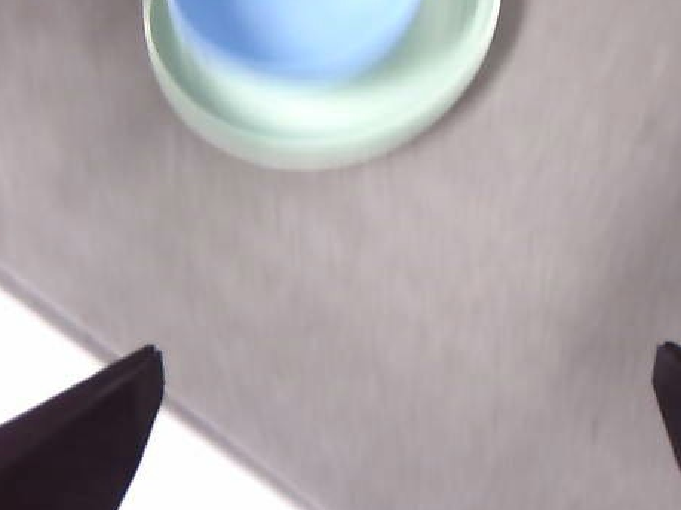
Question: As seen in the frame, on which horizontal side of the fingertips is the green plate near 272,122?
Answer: left

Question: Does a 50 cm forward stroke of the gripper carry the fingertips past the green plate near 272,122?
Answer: yes

